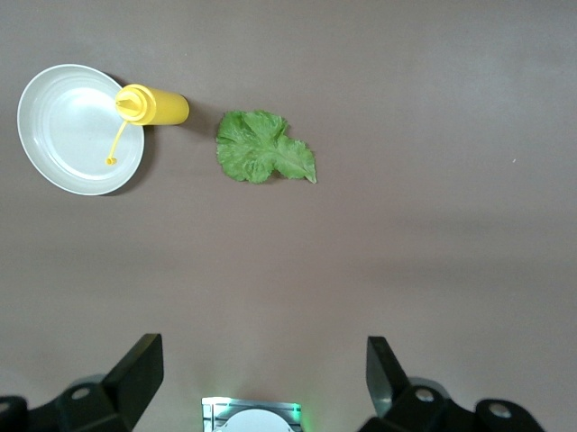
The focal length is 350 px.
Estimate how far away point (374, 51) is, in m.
0.512
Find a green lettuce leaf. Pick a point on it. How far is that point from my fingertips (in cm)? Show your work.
Where the fingertips would meet: pixel (267, 344), depth ≈ 16.4 cm
Green lettuce leaf: pixel (253, 148), depth ≈ 54.6 cm
Forward = object depth - fingertip depth = 54.6 - 16.4 = 38.2 cm
Right of the fingertips ≈ -4.7 cm
Down from the fingertips ≈ -16.7 cm
Total distance = sqrt(forward^2 + right^2 + down^2) = sqrt(38.2^2 + (-4.7)^2 + (-16.7)^2) = 42.0 cm
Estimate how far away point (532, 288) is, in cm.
59.7
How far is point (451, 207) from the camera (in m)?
0.567
